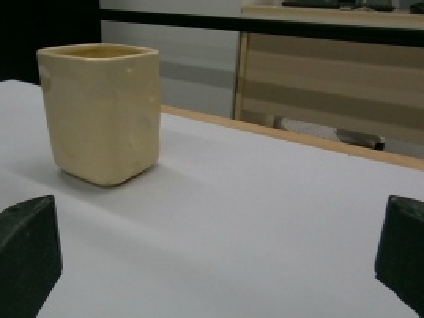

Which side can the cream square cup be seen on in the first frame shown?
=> Left.
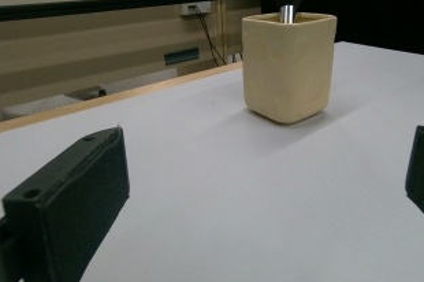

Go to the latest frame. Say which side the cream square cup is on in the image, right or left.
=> Right.
